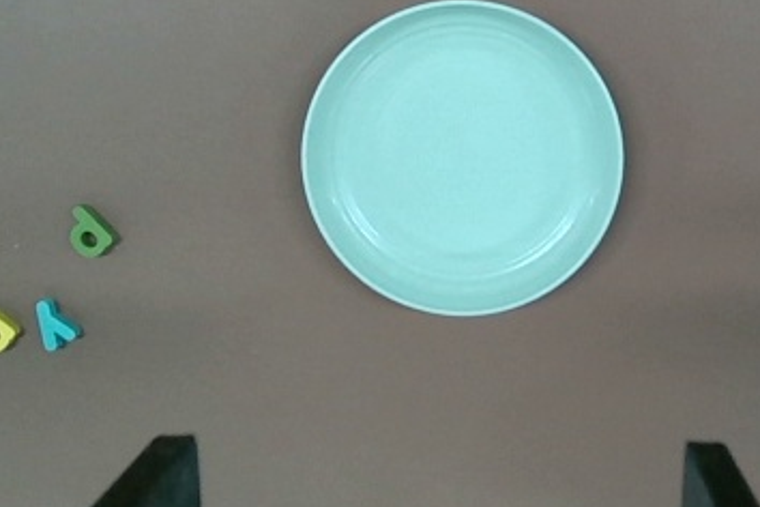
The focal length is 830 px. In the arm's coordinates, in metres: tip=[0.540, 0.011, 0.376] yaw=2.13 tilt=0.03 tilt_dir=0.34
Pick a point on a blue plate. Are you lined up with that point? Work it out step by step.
Blue plate: pixel (462, 134)
Going straight down, the gripper lands at: (484, 167)
Offset right in the image ≈ -0.014 m
Offset up in the image ≈ 0.022 m
Image right, in the arm's axes = (cos(yaw), sin(yaw)) = (cos(2.13), sin(2.13)) = (-0.531, 0.848)
Image up, in the arm's axes = (-sin(yaw), cos(yaw)) = (-0.848, -0.531)
Move = offset right × image right + offset up × image up = -0.014 × (-0.531, 0.848) + 0.022 × (-0.848, -0.531) = (-0.011, -0.024) m
Target = tip + move = (0.540, 0.011) + (-0.011, -0.024) = (0.529, -0.013) m
Length of the move = √((-0.011)² + (-0.024)²) = 0.026 m
Lined up (within 0.02 m)? 0.026 ≥ 0.02, so no
